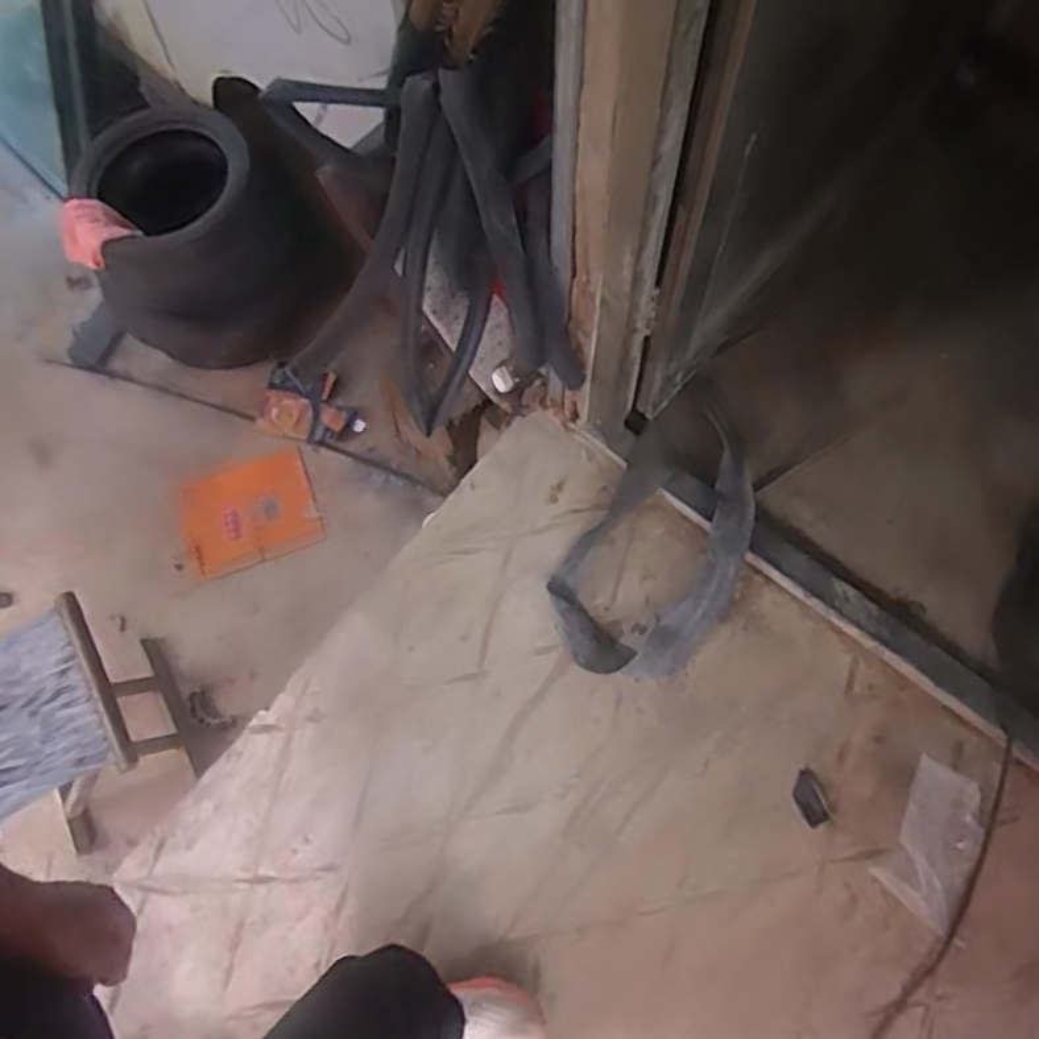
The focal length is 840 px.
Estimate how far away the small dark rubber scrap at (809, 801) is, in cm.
109.8
